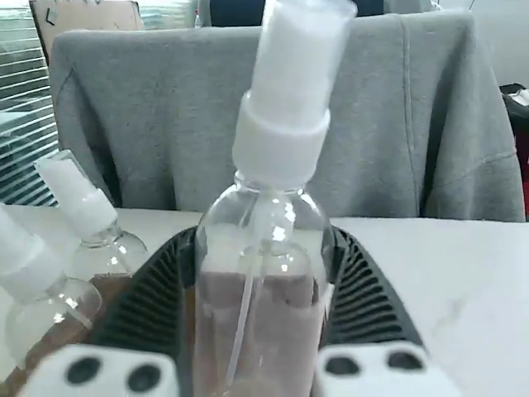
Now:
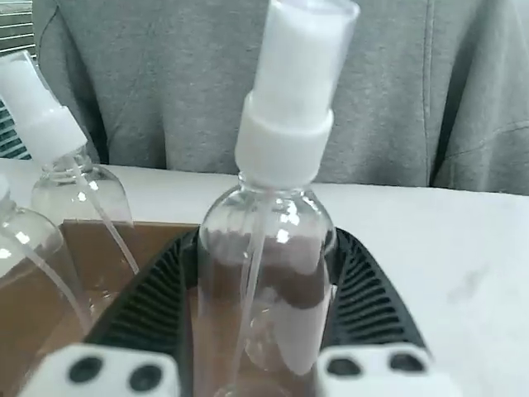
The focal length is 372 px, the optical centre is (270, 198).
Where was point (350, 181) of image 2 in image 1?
[345, 215]
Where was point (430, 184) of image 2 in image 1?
[420, 214]
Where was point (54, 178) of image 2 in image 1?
[89, 244]
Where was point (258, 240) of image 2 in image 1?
moved
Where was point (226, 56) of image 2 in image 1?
[226, 109]
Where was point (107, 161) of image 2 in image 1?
[121, 204]
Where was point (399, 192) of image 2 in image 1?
[391, 222]
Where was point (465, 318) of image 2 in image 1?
[451, 344]
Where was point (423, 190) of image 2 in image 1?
[412, 220]
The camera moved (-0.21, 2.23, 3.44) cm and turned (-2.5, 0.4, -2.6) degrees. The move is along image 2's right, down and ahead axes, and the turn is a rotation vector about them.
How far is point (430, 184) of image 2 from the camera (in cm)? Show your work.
Same point in image 1: (420, 214)
Lens distortion: small
Corrected for the turn = (420, 214) rotated by (2.5, -0.4, 2.6) degrees = (416, 204)
Disparity in y = 204 − 184 = 20 px
Pixels from centre = 204 − 198 = 6 px
Depth = (focal length × move down − pixels from centre × move ahead) / disparity = (372 × 2.23 − 6 × 3.44) / 20 = (829.56 − 20.64) / 20 = 808.92 / 20 = 40.4 cm
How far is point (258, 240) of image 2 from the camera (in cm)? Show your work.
Same point in image 1: it moved, so can't triangulate
Estimated depth ≈ 11.5 cm
